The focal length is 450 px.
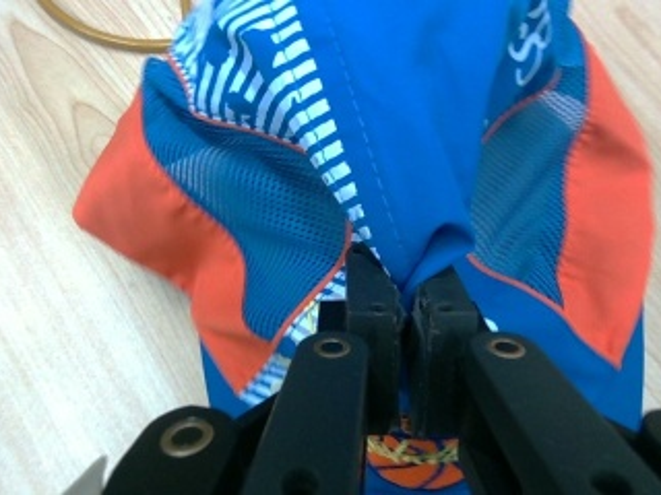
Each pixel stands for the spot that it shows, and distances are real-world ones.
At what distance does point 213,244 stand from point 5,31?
0.171 metres

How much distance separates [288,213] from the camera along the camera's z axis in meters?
0.123

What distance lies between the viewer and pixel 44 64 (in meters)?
0.216

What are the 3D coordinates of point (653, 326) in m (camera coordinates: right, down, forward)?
(0.128, 0.032, 0.171)

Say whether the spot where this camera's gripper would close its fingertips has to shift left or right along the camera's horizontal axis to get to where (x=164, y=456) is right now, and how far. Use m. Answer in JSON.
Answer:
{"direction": "left", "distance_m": 0.034}

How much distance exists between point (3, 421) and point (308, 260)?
0.506 ft

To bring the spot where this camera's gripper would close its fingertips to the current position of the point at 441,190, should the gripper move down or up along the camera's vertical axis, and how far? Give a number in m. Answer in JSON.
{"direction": "up", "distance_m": 0.018}

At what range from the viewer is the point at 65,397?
0.185m

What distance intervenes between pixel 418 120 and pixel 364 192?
19 millimetres

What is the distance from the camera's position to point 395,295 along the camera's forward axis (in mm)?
85

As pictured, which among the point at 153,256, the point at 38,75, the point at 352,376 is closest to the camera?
the point at 352,376

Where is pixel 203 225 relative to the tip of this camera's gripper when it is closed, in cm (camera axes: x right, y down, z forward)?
(-5.5, -1.3, 3.4)

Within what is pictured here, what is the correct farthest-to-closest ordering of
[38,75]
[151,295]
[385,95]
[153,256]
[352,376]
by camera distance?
[38,75]
[151,295]
[153,256]
[385,95]
[352,376]

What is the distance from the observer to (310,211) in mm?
120

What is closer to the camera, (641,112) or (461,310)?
(461,310)

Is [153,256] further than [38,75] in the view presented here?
No

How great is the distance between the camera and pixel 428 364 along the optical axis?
0.078m

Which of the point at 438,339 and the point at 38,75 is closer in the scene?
the point at 438,339

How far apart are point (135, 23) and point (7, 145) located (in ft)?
0.265

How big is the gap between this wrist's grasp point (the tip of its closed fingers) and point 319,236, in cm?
2.2

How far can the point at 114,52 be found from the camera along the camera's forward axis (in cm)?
21.4

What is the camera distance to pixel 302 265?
0.407 feet

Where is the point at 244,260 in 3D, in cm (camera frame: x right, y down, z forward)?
(-2.6, 0.4, 14.0)

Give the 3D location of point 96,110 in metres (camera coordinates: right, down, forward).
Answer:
(-0.107, -0.063, 0.209)

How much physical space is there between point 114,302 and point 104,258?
0.063 feet

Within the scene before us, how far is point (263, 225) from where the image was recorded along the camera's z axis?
0.130 metres

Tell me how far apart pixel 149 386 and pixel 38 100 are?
14.2cm
